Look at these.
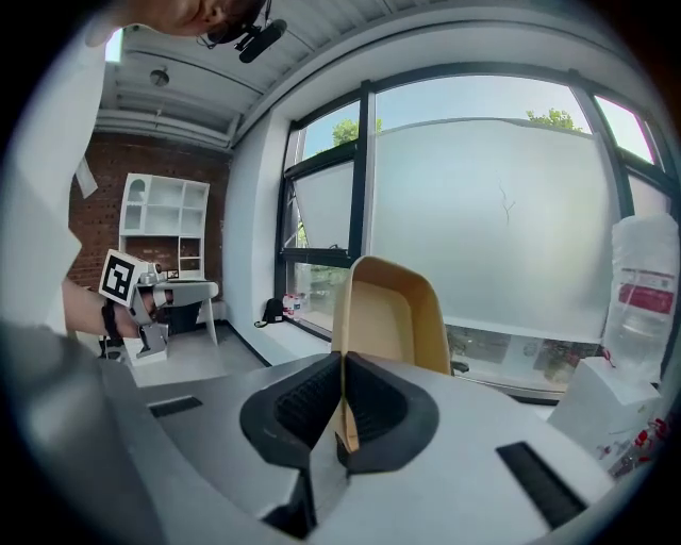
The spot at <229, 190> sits 169.7 centimetres from the camera.
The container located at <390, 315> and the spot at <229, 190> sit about 247.9 centimetres from each other.
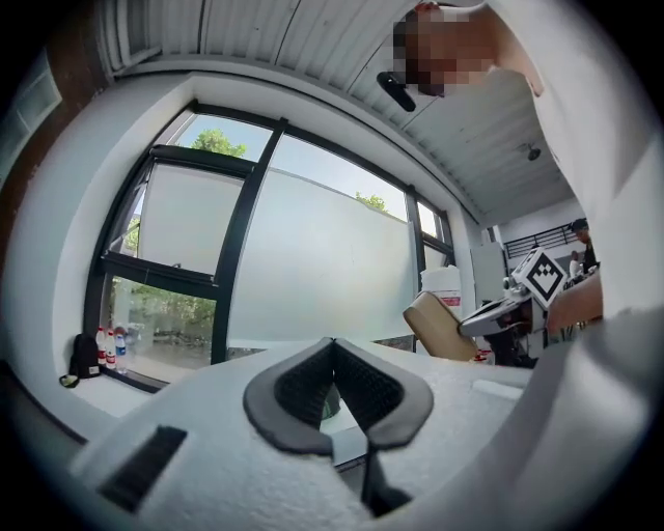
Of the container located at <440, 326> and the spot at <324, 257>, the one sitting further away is the spot at <324, 257>.
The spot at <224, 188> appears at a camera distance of 88.4 centimetres.
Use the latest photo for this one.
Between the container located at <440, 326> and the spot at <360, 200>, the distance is 138.8 centimetres.
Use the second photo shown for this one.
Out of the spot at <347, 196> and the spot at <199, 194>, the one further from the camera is the spot at <347, 196>.
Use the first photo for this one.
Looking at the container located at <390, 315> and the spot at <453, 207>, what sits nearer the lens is the container located at <390, 315>.
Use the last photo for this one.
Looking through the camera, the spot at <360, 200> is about 141.6 centimetres away.
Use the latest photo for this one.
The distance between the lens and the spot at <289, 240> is 102.8 centimetres.
